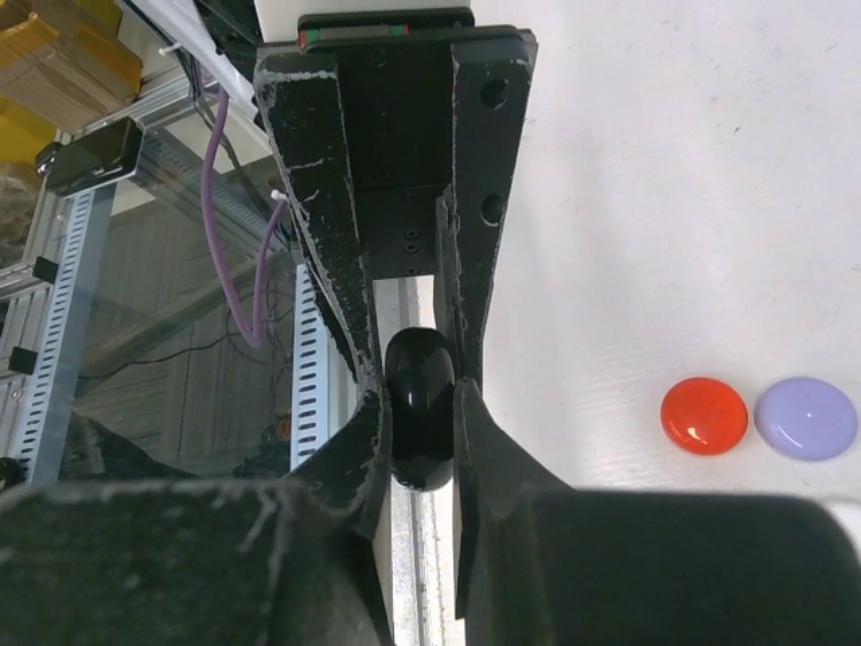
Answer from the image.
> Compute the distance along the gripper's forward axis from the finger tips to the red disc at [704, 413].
Around 8.2 centimetres forward.
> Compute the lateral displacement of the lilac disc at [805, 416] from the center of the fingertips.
21.7 centimetres right or so.
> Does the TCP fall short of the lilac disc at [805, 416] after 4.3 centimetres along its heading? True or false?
true
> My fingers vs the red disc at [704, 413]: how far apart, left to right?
16.9 centimetres right, approximately.
